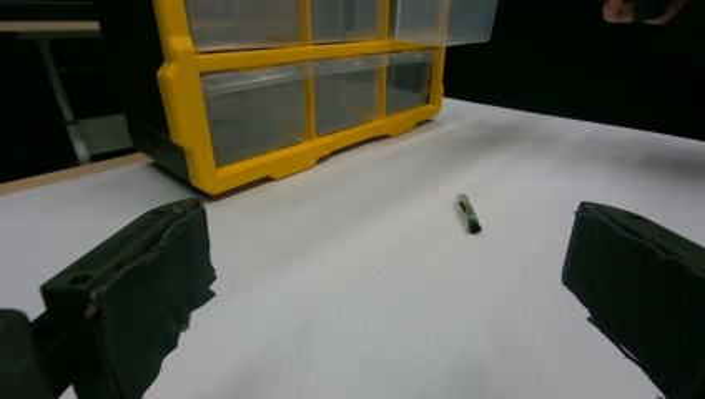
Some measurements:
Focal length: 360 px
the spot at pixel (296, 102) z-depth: 0.361 m
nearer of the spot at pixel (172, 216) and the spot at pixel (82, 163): the spot at pixel (172, 216)
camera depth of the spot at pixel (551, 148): 0.450 m
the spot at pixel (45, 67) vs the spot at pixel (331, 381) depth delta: 0.980 m
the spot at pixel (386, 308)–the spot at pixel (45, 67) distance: 1.453 m
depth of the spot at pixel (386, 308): 0.205 m
